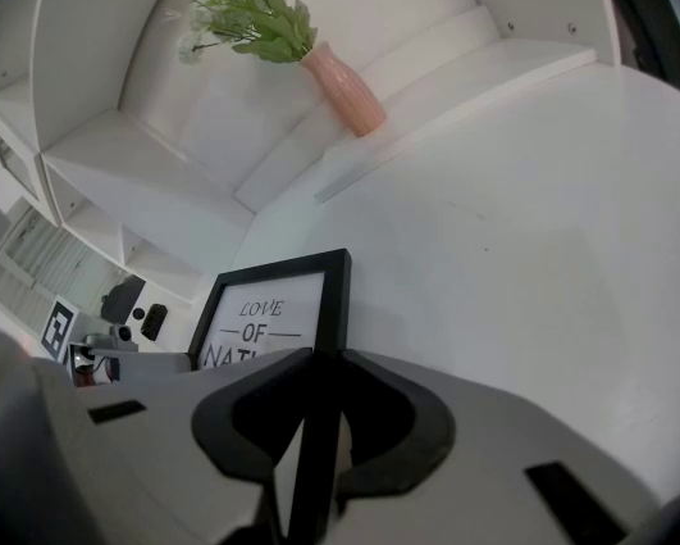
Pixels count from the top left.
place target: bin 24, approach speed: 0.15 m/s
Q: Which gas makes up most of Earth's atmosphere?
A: Nitrogen
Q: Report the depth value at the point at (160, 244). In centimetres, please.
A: 28.7 centimeters
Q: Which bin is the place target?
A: The place target is bin 24.
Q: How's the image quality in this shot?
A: It's a bit soft and hazy, with fairly dim, even light and wide-angle distortion.
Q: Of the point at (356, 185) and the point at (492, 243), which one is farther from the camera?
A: The point at (356, 185)
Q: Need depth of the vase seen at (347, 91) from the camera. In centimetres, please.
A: 18.2 centimeters
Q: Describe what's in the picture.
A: A wrist camera looks past dark gripper fingers at a black-framed print on a white surface, with a pink vase of flowers and white shelving behind it.
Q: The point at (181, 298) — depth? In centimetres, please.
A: 49.9 centimeters
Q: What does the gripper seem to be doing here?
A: Gripping or moving a picture frame
